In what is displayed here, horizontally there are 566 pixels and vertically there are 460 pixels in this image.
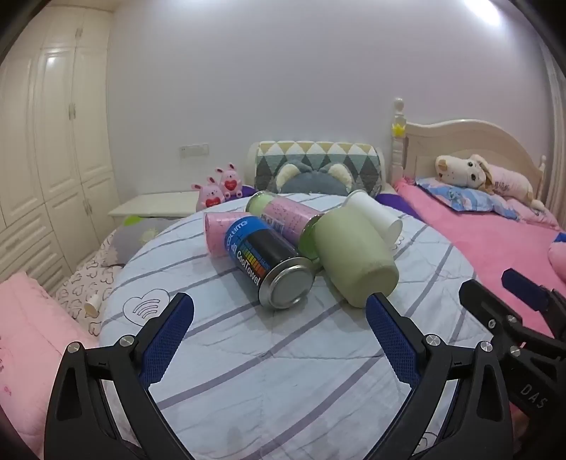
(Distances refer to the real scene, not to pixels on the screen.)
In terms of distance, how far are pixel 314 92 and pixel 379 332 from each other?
4.129 ft

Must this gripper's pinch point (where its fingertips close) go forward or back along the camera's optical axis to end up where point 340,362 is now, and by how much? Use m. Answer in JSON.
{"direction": "forward", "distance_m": 0.022}

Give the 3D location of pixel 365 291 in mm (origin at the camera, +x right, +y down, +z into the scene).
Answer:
(82, 56, 189)

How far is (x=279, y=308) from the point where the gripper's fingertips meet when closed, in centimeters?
8.5

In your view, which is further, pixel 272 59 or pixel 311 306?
pixel 272 59

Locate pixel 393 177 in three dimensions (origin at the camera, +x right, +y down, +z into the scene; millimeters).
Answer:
(670, -317, 1118)

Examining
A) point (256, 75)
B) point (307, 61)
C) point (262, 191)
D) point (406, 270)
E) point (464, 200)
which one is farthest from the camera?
point (256, 75)

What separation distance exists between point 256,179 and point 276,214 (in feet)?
2.829

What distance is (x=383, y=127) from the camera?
1.042 m

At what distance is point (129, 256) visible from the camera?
953mm

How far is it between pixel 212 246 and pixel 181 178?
1374 millimetres

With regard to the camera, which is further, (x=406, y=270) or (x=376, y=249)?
(x=406, y=270)

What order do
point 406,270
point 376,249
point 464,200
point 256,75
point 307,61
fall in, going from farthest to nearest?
point 256,75 → point 307,61 → point 464,200 → point 406,270 → point 376,249

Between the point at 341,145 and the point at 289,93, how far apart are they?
0.417 m

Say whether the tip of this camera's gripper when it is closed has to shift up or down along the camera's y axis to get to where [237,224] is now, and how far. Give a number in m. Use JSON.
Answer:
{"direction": "up", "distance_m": 0.044}

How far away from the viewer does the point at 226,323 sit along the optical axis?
19.4 centimetres

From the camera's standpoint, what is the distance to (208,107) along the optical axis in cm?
115.9

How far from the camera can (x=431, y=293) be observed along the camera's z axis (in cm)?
20.4

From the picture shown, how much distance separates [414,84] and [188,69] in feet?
4.583

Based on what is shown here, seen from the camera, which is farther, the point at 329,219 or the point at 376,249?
the point at 329,219

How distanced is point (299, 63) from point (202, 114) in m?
0.675

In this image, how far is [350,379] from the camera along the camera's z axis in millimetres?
137

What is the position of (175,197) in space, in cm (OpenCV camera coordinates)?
(-71.1, -23.9, 137.6)

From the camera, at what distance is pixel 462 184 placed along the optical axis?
2.740 feet

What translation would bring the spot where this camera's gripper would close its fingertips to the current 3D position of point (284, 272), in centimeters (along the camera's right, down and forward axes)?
(0.6, 0.1, 5.9)

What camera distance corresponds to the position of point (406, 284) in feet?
0.741

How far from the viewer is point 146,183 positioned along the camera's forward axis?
4.921 ft
